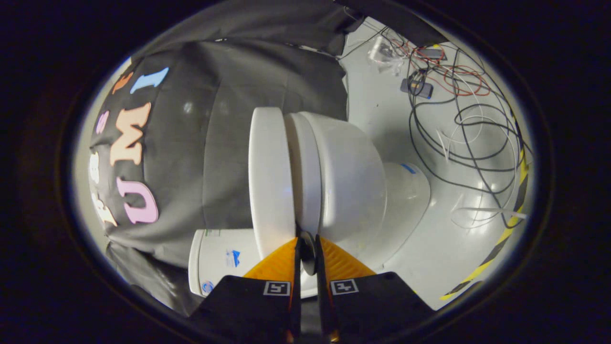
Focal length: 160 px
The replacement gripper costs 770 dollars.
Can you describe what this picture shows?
A fisheye view shows a gripper with orange fingers in front of a white toilet, with colourful letters on a dark cloth to the left and tangled cables on the grey floor to the right.
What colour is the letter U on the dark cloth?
The letter U is light purple.
What distance separates the toilet lid near [270, 177] from the camera?
5.2 in
The tank near [217, 260]: less than 10 in from camera? (Y/N)
N
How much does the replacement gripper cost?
770 dollars
If you measured from the camera, would the spot at pixel [436, 143] or the spot at pixel [178, 160] be closer?
The spot at pixel [436, 143]
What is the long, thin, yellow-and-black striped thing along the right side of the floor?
It is a strip of hazard tape.
Work out how far the toilet lid near [270, 177] is from the spot at pixel [198, 134].
26.7 in
